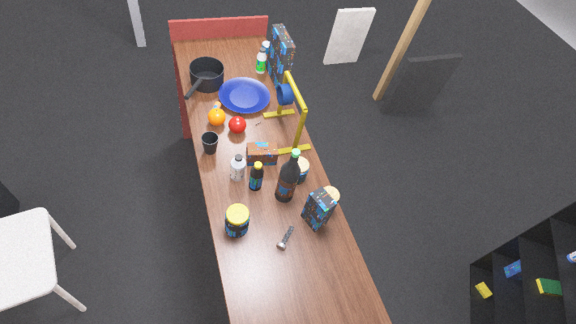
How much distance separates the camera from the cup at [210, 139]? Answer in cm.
151cm.

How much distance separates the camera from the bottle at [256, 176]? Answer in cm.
135cm.

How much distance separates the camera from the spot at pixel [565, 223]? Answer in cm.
181cm.

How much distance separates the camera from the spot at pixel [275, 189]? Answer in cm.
142cm.

